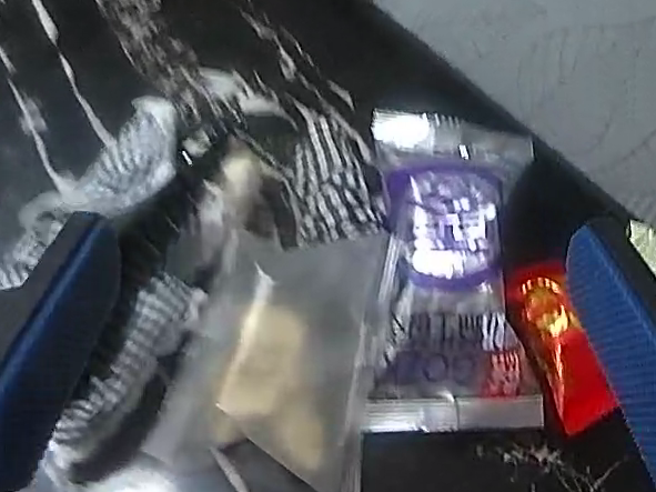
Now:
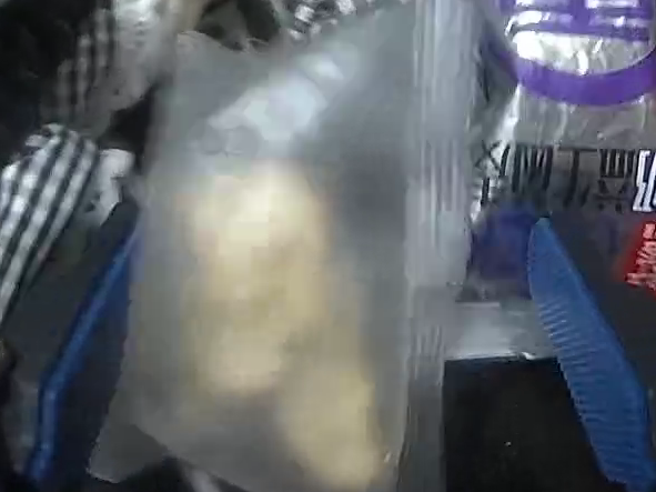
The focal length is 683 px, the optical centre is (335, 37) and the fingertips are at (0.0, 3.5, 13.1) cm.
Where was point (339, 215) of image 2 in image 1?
[315, 335]
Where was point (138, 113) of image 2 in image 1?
[209, 269]
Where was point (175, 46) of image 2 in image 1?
[232, 236]
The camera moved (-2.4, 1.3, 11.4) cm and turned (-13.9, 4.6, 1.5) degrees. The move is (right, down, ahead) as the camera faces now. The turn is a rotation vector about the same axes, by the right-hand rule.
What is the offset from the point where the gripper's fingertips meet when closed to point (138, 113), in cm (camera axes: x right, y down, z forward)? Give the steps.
Match in image 1: (209, 269)
Lens distortion: too large to triangulate
Depth by eye: about 14.0 cm
Right of the camera: about -4.2 cm
Down from the camera: about 1.6 cm
Offset = (right, down, depth) - fingertips = (-4.2, 1.6, 14.0) - (0.0, 3.5, 13.1) = (-4.2, -1.9, 0.9) cm
Between the fingers? maybe
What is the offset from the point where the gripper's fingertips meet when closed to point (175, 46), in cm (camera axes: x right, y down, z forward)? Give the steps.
Match in image 1: (232, 236)
Lens distortion: too large to triangulate
Depth by eye: about 14.1 cm
Right of the camera = (x - centre x) * depth / focal length = (175 - 335) * 14.1 / 683 = -3.3 cm
Down from the camera = (y - centre y) * depth / focal length = (46 - 37) * 14.1 / 683 = 0.2 cm
Offset = (right, down, depth) - fingertips = (-3.3, 0.2, 14.1) - (0.0, 3.5, 13.1) = (-3.3, -3.3, 1.0) cm
Between the fingers? no
